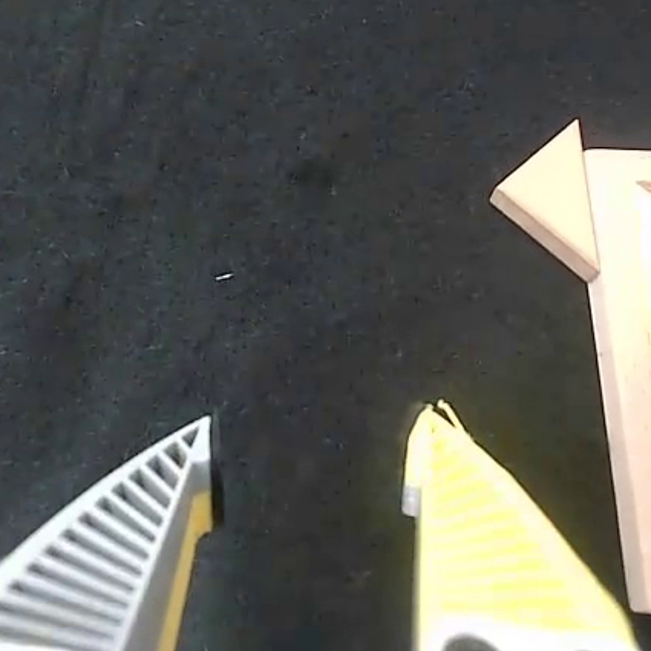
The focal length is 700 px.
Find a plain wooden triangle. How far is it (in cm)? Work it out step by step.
Position in the image: (553, 199)
Edges: (501, 211), (589, 199)
Span in the image = sqrt((589 - 501)**2 + (211 - 199)**2) = 89 px
Real span ~ 2.3 cm
Distance = focal length * real span / span in the image = 700 * 2.3 / 89 = 18.1 cm
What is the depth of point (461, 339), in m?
0.18
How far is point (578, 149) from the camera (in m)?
0.20
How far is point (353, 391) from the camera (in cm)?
17.7
